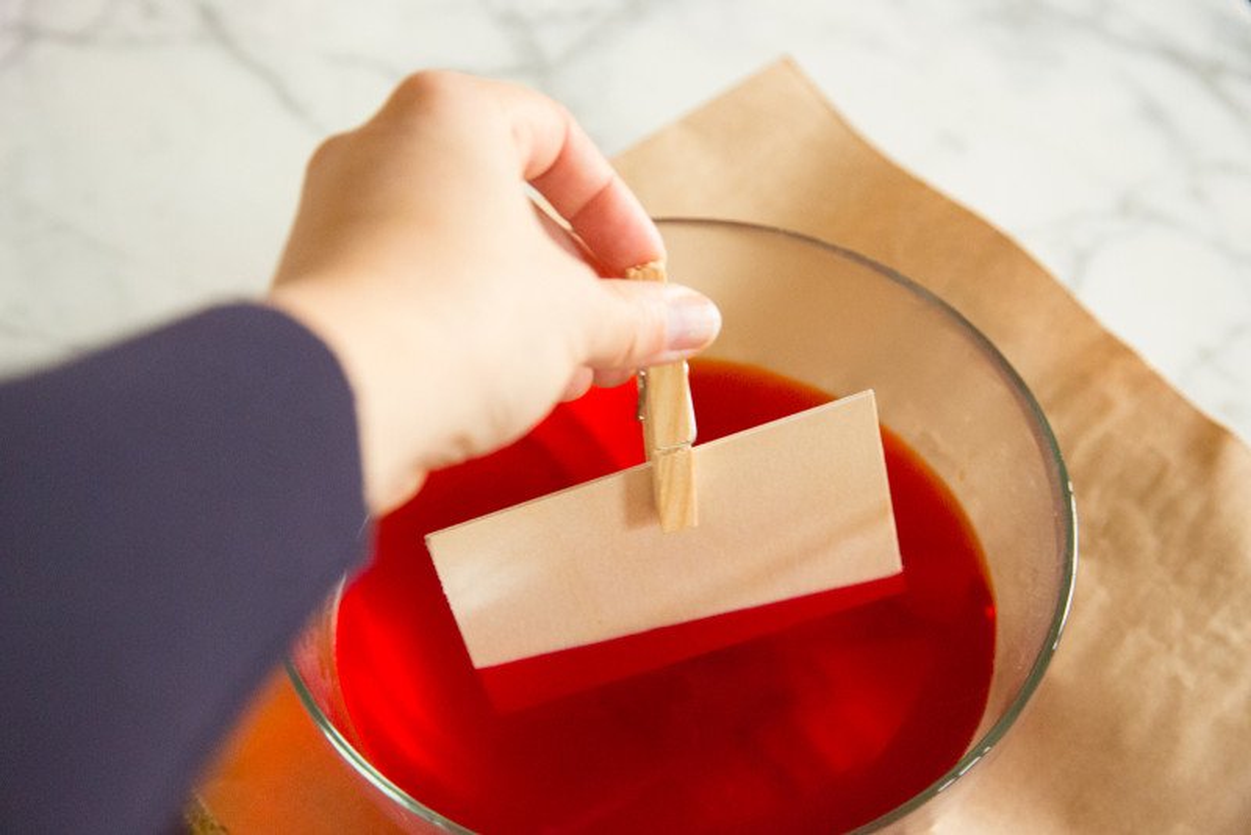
How long is the beige paper card at 690,574 from one end to the other? Tell me briefly. Maybe 4.8in.
Could you tell me how long the wooden clothespin is in the real world? Tell me briefly. I'd guess 2.8in.
depth from camera for the beige paper card at 690,574
Tell me briefly. Estimated at 18.5in.
What's the camera's distance to the wooden clothespin? Tell me briefly. Depth: 17.6in.
